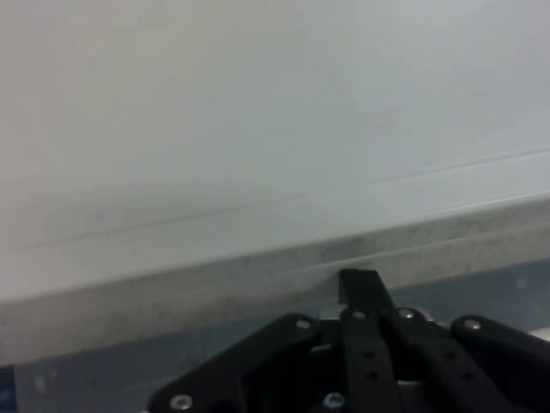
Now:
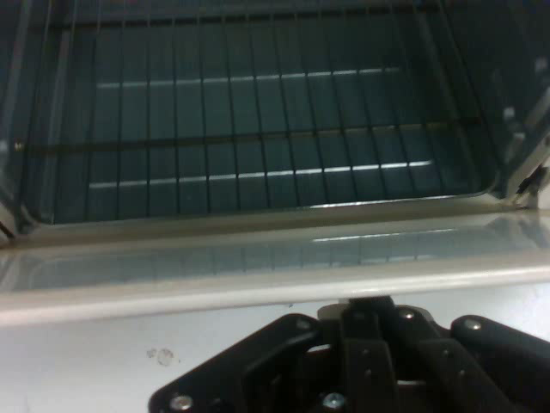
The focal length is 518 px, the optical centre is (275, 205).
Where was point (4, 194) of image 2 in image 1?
out of view
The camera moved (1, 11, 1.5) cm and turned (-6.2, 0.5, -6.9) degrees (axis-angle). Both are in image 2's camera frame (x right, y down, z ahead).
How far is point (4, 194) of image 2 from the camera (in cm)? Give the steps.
Same point in image 1: out of view, so can't triangulate
Depth by eye ≈ 36.9 cm
